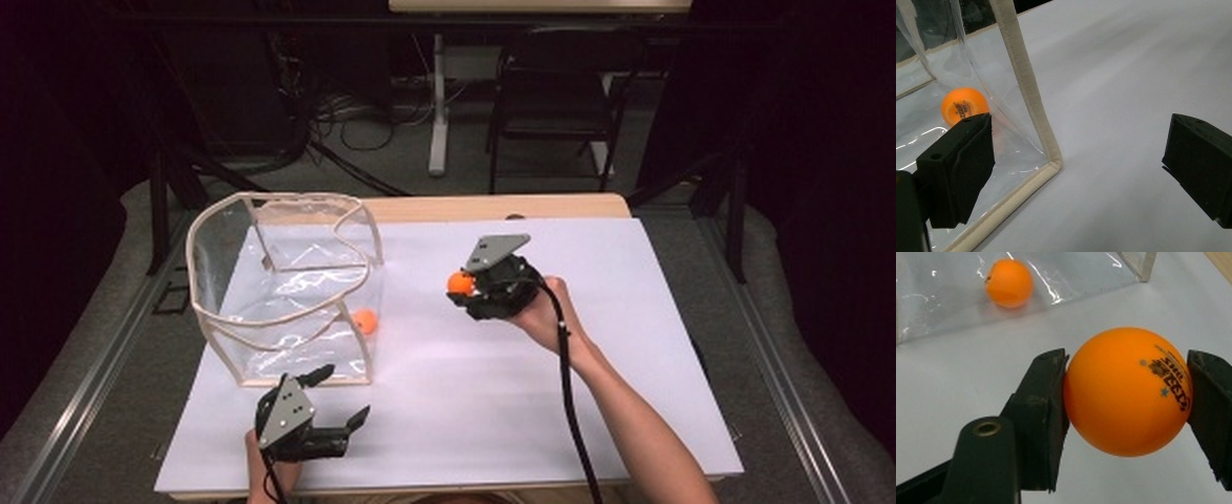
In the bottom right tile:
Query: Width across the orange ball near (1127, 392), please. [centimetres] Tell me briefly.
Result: Somewhere near 3.7 cm.
